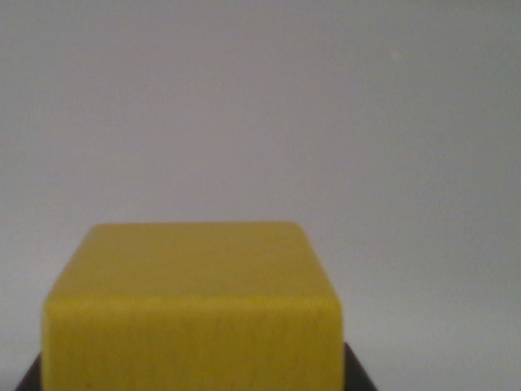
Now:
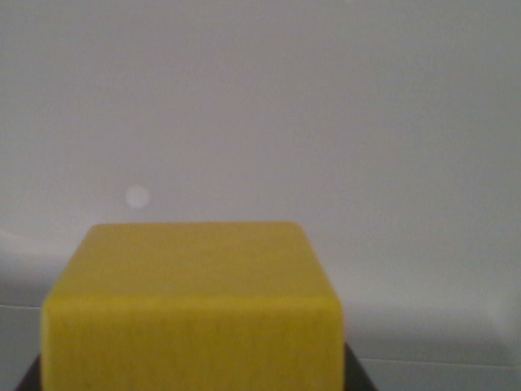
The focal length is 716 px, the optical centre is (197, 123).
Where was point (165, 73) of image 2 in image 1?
[162, 144]
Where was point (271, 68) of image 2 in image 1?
[296, 139]
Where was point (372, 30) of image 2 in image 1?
[425, 91]
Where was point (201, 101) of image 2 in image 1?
[208, 180]
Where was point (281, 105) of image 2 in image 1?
[309, 185]
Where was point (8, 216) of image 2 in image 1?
out of view
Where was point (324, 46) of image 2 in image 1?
[364, 111]
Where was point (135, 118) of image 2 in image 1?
[125, 200]
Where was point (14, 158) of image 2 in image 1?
out of view
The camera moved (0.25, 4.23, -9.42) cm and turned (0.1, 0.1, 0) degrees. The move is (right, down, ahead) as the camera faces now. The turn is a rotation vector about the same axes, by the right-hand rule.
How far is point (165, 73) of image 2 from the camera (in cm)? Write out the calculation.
Same point in image 1: (162, 144)
Lens distortion: small
Corrected for the turn = (162, 144) rotated by (-0.1, -0.1, 0) degrees = (161, 145)
Parallax in y = 145 − 73 = 72 px
Pixels from centre = 145 − 123 = 22 px
Depth = (focal length × move down − pixels from centre × move ahead) ÷ parallax = (716 × 4.23 − 22 × (-9.42)) ÷ 72 = (3028.68 − (-207.24)) ÷ 72 = 3235.92 ÷ 72 = 44.9 cm
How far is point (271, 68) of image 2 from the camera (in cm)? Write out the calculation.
Same point in image 1: (296, 139)
Lens distortion: small
Corrected for the turn = (296, 139) rotated by (-0.1, -0.1, 0) degrees = (295, 140)
Parallax in y = 140 − 68 = 72 px
Pixels from centre = 140 − 123 = 17 px
Depth = (focal length × move down − pixels from centre × move ahead) ÷ parallax = (716 × 4.23 − 17 × (-9.42)) ÷ 72 = (3028.68 − (-160.14)) ÷ 72 = 3188.82 ÷ 72 = 44.3 cm
